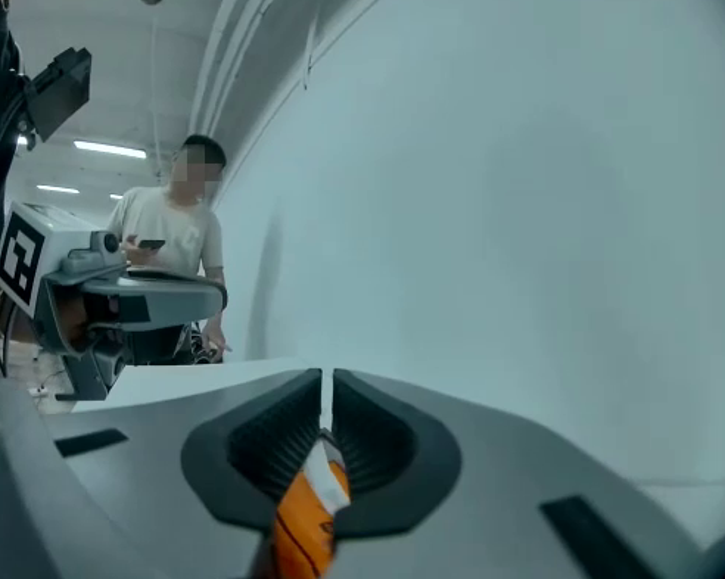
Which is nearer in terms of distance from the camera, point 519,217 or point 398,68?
point 519,217

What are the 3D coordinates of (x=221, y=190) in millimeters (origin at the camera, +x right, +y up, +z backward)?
(-2205, 1542, -2853)

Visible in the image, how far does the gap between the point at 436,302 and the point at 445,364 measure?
120 millimetres

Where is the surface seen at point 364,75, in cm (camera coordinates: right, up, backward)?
(4.0, 73.6, -57.6)

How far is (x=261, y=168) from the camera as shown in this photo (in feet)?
4.475

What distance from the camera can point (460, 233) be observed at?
0.399 m

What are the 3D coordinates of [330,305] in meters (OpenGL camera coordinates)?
(-0.099, -0.052, -0.701)

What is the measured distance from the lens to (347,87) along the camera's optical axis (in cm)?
64.8

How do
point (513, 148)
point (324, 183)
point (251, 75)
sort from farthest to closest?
point (251, 75) → point (324, 183) → point (513, 148)

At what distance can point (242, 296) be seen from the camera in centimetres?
150.0

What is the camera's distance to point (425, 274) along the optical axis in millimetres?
457

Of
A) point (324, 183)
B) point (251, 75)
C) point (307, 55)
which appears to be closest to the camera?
point (324, 183)

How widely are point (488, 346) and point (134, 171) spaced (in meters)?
6.398

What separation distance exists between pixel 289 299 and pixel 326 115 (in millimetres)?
808

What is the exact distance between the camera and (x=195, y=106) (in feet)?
5.190

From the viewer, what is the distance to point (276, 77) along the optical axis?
1426 mm

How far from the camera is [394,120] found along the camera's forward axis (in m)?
0.499

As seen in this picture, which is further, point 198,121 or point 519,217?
point 198,121

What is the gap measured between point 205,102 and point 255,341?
2.654 metres

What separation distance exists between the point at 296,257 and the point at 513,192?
0.768 metres

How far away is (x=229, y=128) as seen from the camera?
272.0cm

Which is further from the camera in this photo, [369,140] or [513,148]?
[369,140]

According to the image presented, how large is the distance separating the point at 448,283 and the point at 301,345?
0.620 metres
